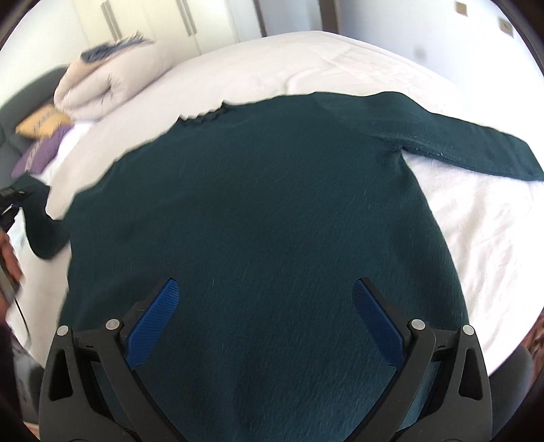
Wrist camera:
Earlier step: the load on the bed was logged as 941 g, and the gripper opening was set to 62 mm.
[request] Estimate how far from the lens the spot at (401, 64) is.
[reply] I'd estimate 43.4 centimeters.
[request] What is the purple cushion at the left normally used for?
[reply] It is normally used for resting against or for decoration.
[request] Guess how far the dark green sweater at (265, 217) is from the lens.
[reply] I'd say 22.2 centimeters.
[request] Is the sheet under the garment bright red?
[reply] No, it's white.
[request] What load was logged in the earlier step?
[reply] The logged load was 941 g.
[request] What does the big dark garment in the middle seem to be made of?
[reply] It seems to be made of a soft knitted fabric.
